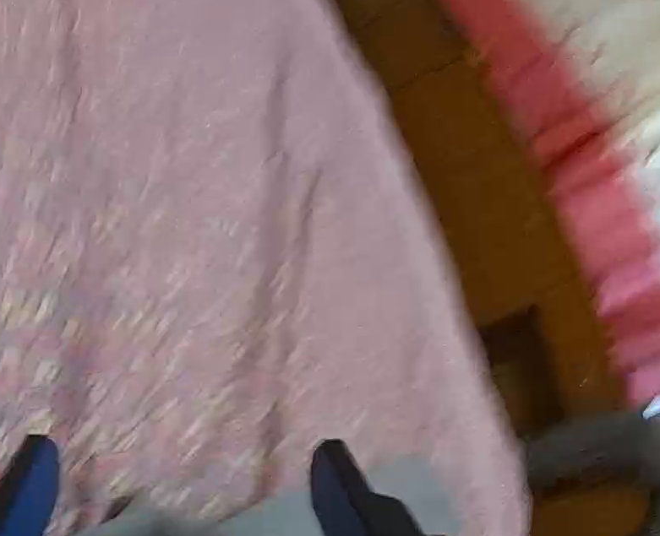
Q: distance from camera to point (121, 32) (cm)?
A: 32.2 centimeters.
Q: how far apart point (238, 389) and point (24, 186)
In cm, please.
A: 15.4 centimeters.
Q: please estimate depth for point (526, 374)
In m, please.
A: 1.708 meters.
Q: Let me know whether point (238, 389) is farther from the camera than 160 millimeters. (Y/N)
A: Y.
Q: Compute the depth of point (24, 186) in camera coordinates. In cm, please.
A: 19.8 centimeters.
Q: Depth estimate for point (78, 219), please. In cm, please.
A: 22.0 centimeters.
